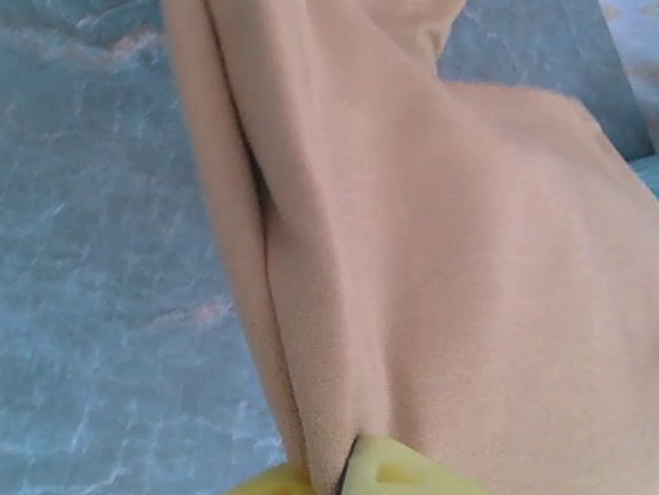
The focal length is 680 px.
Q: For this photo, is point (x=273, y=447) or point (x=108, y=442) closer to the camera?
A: point (x=108, y=442)
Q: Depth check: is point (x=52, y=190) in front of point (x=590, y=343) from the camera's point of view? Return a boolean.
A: False
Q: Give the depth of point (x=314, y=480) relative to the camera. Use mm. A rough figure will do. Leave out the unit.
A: 81
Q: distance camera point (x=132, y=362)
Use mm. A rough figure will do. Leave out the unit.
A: 269
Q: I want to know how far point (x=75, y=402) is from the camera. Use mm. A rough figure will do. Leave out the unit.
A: 254
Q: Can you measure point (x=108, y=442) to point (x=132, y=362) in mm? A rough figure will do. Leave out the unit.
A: 32
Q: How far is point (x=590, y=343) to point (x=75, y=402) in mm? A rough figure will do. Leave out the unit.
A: 182
